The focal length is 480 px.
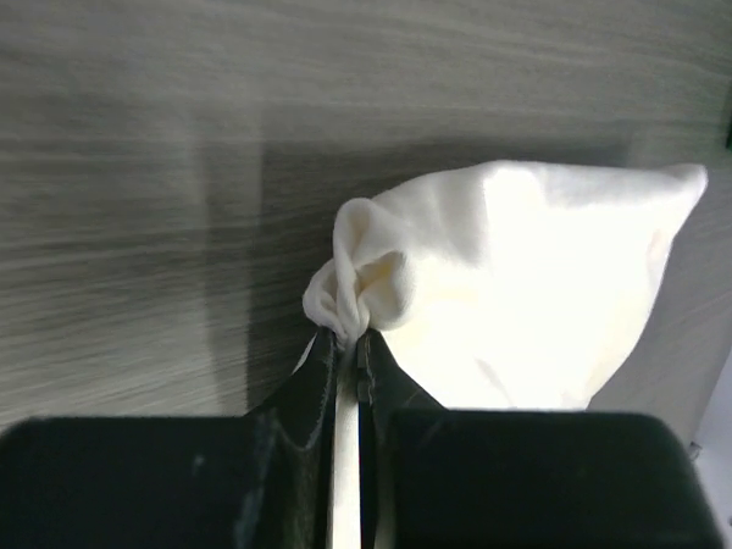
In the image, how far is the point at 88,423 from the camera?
0.034 metres

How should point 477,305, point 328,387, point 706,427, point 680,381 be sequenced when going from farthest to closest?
point 706,427 → point 680,381 → point 477,305 → point 328,387

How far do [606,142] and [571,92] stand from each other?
5.3cm

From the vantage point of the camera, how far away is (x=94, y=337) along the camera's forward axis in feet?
0.454

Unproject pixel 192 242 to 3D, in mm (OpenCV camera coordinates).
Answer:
(-53, -10, 146)

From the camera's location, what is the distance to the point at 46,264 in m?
0.124

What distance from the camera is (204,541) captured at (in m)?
0.029

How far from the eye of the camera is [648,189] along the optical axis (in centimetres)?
25.0

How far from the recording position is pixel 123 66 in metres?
0.119

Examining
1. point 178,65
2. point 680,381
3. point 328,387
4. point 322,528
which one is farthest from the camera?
point 680,381

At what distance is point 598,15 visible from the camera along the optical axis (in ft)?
0.743

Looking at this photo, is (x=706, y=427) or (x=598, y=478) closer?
(x=598, y=478)

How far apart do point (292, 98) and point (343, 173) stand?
0.107 ft

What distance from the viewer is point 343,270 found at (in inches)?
5.34

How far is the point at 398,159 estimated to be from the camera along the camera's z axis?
0.603ft

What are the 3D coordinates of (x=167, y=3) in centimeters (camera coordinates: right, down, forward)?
(-5.1, -6.9, 12.0)

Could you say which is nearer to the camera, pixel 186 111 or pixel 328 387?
pixel 328 387

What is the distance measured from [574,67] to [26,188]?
0.230 metres

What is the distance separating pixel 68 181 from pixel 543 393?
238 mm

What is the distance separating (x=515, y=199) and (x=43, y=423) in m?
0.192

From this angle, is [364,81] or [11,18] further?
[364,81]

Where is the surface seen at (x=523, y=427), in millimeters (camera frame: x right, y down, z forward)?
(11, 11, 34)

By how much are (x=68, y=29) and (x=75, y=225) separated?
47mm
